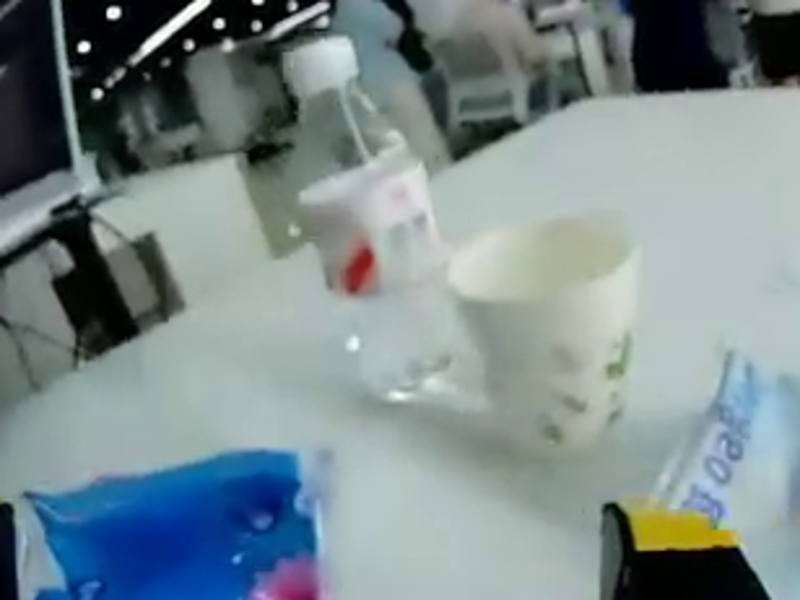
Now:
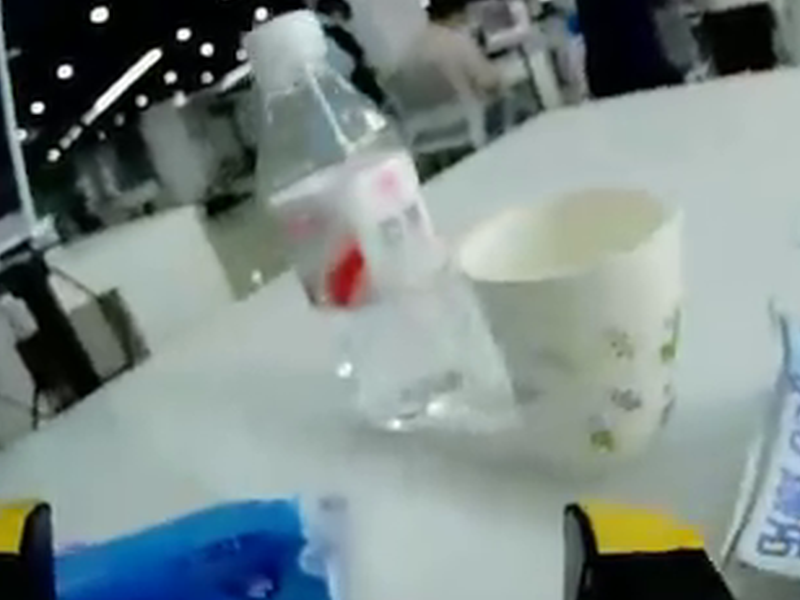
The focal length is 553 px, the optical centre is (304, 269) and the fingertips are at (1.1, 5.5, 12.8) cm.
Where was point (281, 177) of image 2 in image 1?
[310, 173]
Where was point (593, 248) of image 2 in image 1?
[558, 276]
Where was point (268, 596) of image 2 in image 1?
[269, 528]
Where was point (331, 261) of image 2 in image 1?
[345, 255]
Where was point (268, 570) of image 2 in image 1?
[271, 506]
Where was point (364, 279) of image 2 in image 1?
[373, 274]
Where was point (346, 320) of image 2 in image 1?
[355, 306]
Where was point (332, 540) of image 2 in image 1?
[322, 487]
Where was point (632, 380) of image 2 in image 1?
[578, 389]
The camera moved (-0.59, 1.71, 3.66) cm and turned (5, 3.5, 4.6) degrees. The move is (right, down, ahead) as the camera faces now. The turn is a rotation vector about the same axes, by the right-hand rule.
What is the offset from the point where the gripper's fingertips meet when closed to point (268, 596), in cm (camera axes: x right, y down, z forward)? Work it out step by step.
Same point in image 1: (269, 528)
Lens distortion: too large to triangulate
Depth: about 13.6 cm
Right of the camera: about -1.0 cm
Down from the camera: about 9.2 cm
Offset = (right, down, depth) - fingertips = (-1.0, 9.2, 13.6) - (1.1, 5.5, 12.8) = (-2.1, 3.7, 0.8) cm
Between the fingers? no
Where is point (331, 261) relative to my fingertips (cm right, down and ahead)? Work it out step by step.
Same point in image 1: (345, 255)
Lens distortion: small
Corrected for the turn = (345, 255) rotated by (-5, -3.5, -4.6) degrees = (312, 301)
Disparity in y = 301 - 261 = 40 px
Pixels from centre = 301 - 269 = 32 px
Depth = (focal length * move down - pixels from centre * move ahead) / disparity = (553 * 1.71 - 32 * 3.66) / 40 = (945.63 - 117.12) / 40 = 828.51 / 40 = 20.7 cm
Right of the camera = (x - centre x) * depth / focal length = (331 - 304) * 20.7 / 553 = 1.0 cm
Down from the camera = (y - centre y) * depth / focal length = (261 - 269) * 20.7 / 553 = -0.3 cm
Offset = (right, down, depth) - fingertips = (1.0, -0.3, 20.7) - (1.1, 5.5, 12.8) = (-0.1, -5.8, 7.9) cm
Between the fingers? no
